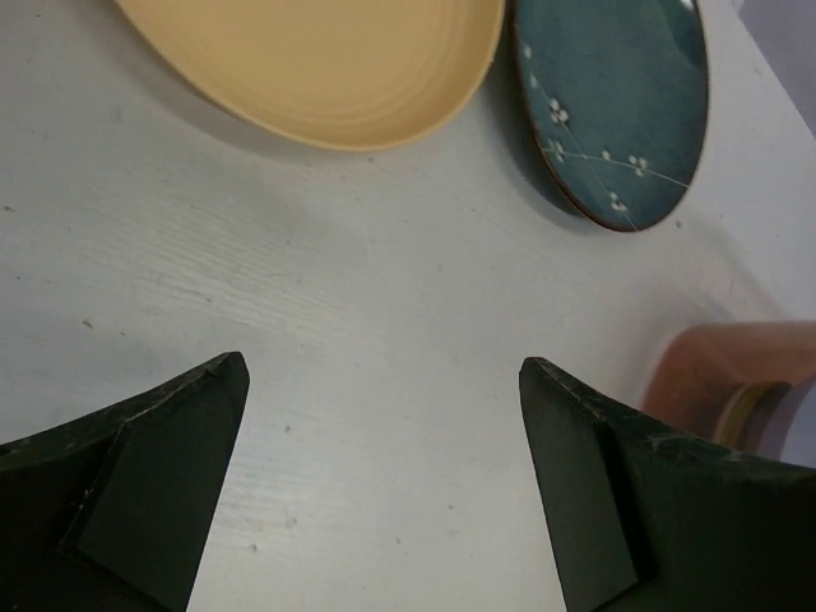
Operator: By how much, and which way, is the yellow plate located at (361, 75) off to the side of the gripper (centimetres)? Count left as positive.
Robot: 1.4
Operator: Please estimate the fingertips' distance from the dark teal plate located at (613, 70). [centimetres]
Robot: 31.1
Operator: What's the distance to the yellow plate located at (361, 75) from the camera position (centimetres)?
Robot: 24.2
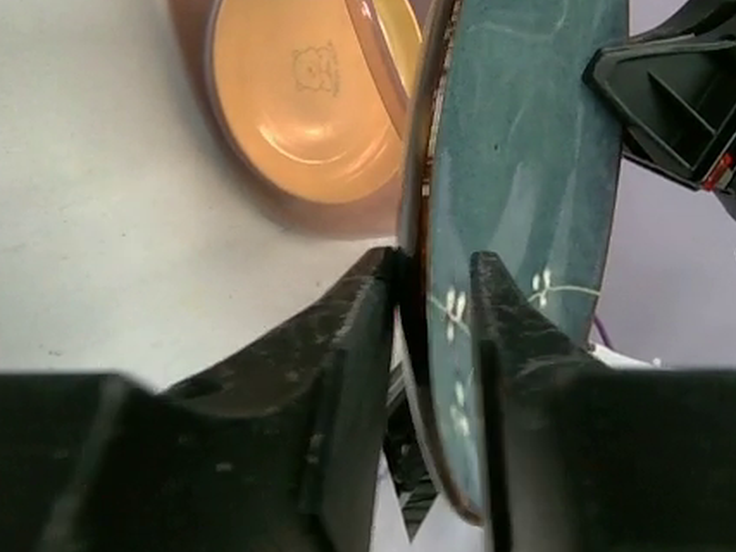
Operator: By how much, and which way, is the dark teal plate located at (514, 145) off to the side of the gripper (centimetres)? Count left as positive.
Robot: -2.4
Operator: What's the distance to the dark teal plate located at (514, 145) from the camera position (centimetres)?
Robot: 23.3
